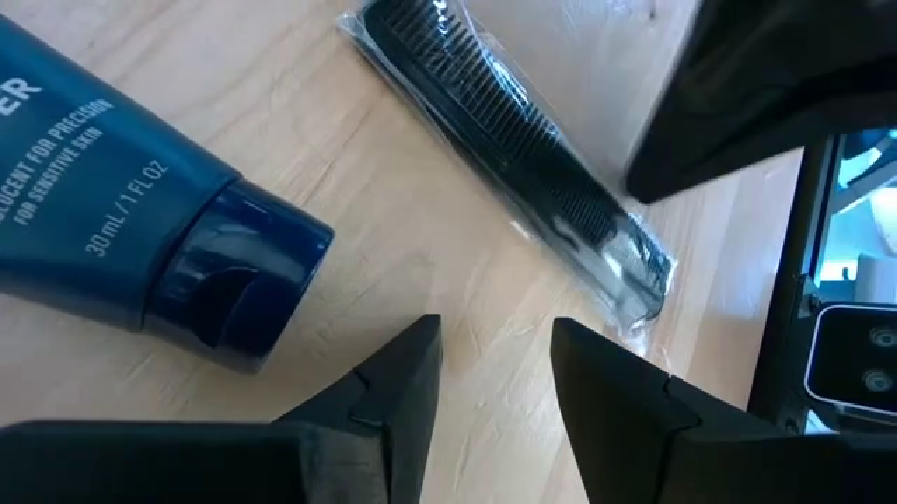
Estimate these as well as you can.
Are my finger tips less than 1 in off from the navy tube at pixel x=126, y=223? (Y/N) N.
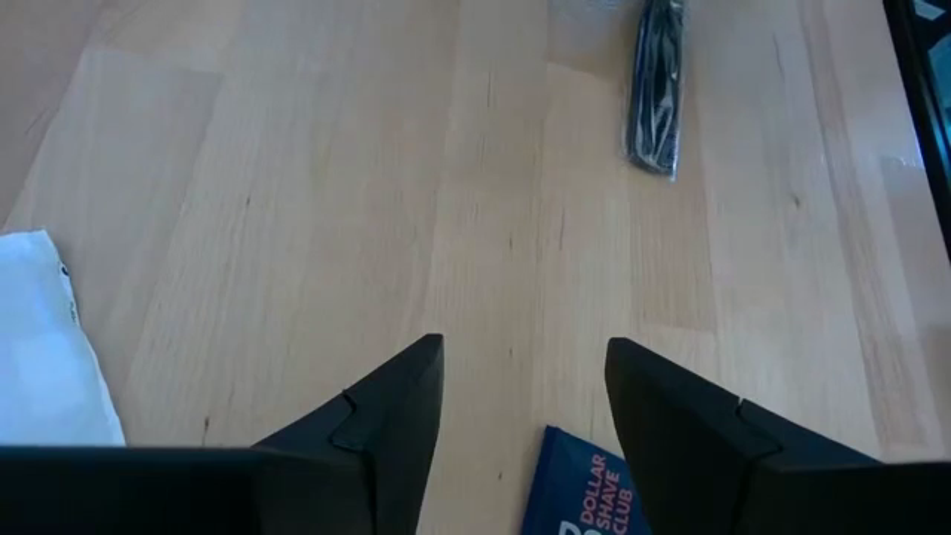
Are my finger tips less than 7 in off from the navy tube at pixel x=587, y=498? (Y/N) Y.
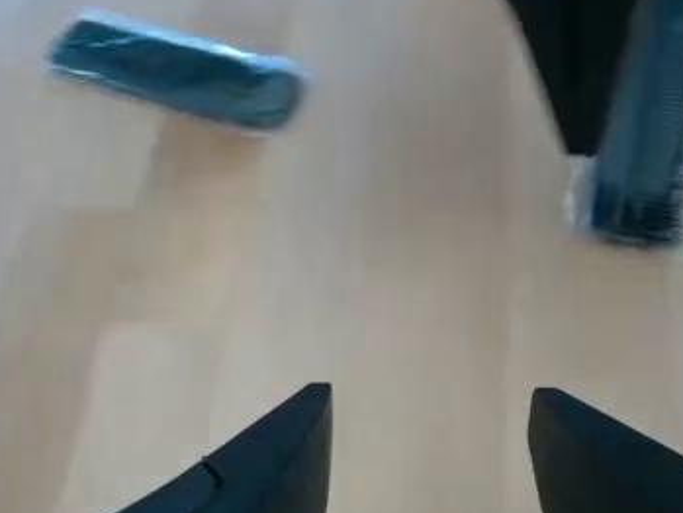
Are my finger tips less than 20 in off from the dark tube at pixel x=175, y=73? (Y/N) Y.
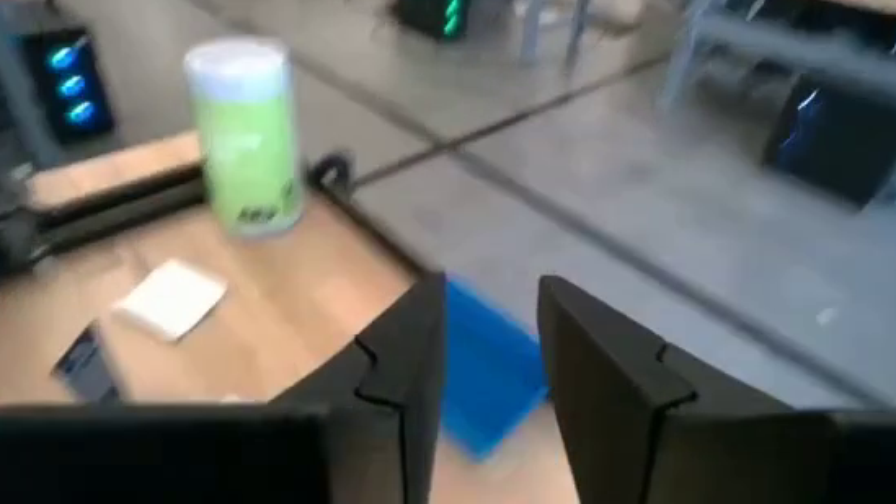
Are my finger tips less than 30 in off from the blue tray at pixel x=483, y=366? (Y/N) Y.
